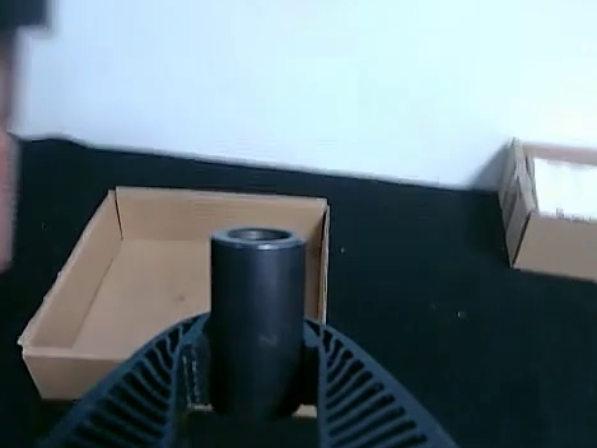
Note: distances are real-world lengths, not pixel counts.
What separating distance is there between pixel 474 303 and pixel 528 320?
3.5cm

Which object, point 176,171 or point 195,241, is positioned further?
point 176,171

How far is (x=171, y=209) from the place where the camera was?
0.415 meters

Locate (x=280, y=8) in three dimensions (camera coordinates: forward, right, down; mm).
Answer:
(445, -14, -165)

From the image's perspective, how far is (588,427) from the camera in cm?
32.0

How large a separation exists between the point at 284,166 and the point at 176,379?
432 mm

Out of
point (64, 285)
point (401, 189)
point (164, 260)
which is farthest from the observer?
point (401, 189)

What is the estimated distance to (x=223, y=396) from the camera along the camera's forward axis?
120 mm

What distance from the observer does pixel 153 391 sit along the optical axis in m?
0.102

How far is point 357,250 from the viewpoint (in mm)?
443

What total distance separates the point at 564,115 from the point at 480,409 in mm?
258

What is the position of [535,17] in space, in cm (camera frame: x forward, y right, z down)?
(42.8, 17.0, -14.9)

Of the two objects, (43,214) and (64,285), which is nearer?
(64,285)

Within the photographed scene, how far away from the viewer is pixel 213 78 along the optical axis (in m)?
0.486

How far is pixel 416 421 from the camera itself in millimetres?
95

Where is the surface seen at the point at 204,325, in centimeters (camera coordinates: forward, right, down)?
(12.5, -2.1, 2.2)

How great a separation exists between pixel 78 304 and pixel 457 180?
12.97 inches

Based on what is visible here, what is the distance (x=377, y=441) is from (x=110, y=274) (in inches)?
13.52

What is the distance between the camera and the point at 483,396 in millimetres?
334

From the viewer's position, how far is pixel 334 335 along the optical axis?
0.124 m

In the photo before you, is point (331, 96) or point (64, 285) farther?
point (331, 96)

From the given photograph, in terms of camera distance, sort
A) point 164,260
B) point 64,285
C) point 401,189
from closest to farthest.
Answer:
point 64,285 < point 164,260 < point 401,189

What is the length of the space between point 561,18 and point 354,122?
16.7 cm
